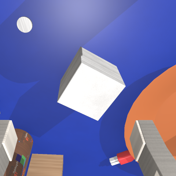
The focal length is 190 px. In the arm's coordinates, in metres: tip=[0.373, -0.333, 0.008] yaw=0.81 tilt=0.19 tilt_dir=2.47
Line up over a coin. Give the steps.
Coin: at (24, 24)
Spot straight below the gripper: (74, 82)
Error right in the image ≈ -0.059 m
Error up in the image ≈ 0.049 m
Image right, in the arm's axes = (cos(yaw), sin(yaw)) = (cos(0.81), sin(0.81)) = (0.689, 0.724)
Image up, in the arm's axes = (-sin(yaw), cos(yaw)) = (-0.724, 0.689)
Move = error right × image right + error up × image up = -0.059 × (0.689, 0.724) + 0.049 × (-0.724, 0.689) = (-0.076, -0.009) m
Goal = tip + move = (0.373, -0.333) + (-0.076, -0.009) = (0.297, -0.342) m
Distance to move = √((-0.076)² + (-0.009)²) = 0.077 m
Already lined up (within 0.02 m)? 0.077 ≥ 0.02, so no
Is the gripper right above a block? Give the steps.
Block: at (45, 165)
Spot straight below the gripper: (74, 82)
Error right in the image ≈ -0.047 m
Error up in the image ≈ -0.174 m
Image right, in the arm's axes = (cos(yaw), sin(yaw)) = (cos(0.81), sin(0.81)) = (0.689, 0.724)
Image up, in the arm's axes = (-sin(yaw), cos(yaw)) = (-0.724, 0.689)
Move = error right × image right + error up × image up = -0.047 × (0.689, 0.724) + (-0.174) × (-0.724, 0.689) = (0.094, -0.154) m
Goal = tip + move = (0.373, -0.333) + (0.094, -0.154) = (0.467, -0.487) m
Distance to move = √(0.094² + (-0.154)²) = 0.180 m
Lined up (within 0.02 m)? 0.180 ≥ 0.02, so no
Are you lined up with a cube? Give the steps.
Cube: at (89, 85)
Spot straight below the gripper: (74, 82)
Error right in the image ≈ 0.016 m
Error up in the image ≈ -0.003 m
Image right, in the arm's axes = (cos(yaw), sin(yaw)) = (cos(0.81), sin(0.81)) = (0.689, 0.724)
Image up, in the arm's axes = (-sin(yaw), cos(yaw)) = (-0.724, 0.689)
Move = error right × image right + error up × image up = 0.016 × (0.689, 0.724) + (-0.003) × (-0.724, 0.689) = (0.013, 0.010) m
Goal = tip + move = (0.373, -0.333) + (0.013, 0.010) = (0.386, -0.323) m
Distance to move = √(0.013² + 0.010²) = 0.016 m
Lined up (within 0.02 m)? 0.016 < 0.02, so yes
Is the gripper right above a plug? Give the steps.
Plug: at (122, 158)
Spot straight below the gripper: (74, 82)
Error right in the image ≈ 0.080 m
Error up in the image ≈ -0.165 m
Image right, in the arm's axes = (cos(yaw), sin(yaw)) = (cos(0.81), sin(0.81)) = (0.689, 0.724)
Image up, in the arm's axes = (-sin(yaw), cos(yaw)) = (-0.724, 0.689)
Move = error right × image right + error up × image up = 0.080 × (0.689, 0.724) + (-0.165) × (-0.724, 0.689) = (0.175, -0.056) m
Goal = tip + move = (0.373, -0.333) + (0.175, -0.056) = (0.548, -0.389) m
Distance to move = √(0.175² + (-0.056)²) = 0.184 m
Lined up (within 0.02 m)? 0.184 ≥ 0.02, so no
